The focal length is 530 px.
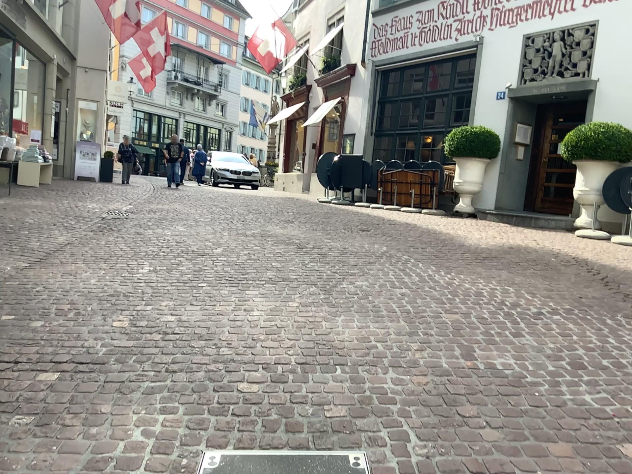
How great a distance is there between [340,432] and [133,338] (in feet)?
5.03

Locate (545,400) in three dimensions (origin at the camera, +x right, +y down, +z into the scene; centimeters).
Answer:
(117, 81, 262)

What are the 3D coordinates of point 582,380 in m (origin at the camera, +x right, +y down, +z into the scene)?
(1.47, 0.78, 2.85)

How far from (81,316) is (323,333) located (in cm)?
165

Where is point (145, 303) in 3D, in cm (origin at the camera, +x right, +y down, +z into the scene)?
(-122, 49, 387)

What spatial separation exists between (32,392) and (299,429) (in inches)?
50.5

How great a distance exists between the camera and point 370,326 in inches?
140

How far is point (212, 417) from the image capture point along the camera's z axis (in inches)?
92.1

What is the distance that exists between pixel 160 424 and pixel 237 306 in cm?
164

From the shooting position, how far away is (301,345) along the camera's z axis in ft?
10.4

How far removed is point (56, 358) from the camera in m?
2.86

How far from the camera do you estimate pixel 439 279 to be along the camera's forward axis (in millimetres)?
4871

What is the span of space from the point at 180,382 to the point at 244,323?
0.90 metres

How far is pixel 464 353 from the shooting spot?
3146 millimetres

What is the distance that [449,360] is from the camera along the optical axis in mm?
3031

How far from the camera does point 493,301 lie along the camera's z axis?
13.8 ft

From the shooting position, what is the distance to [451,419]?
239 centimetres
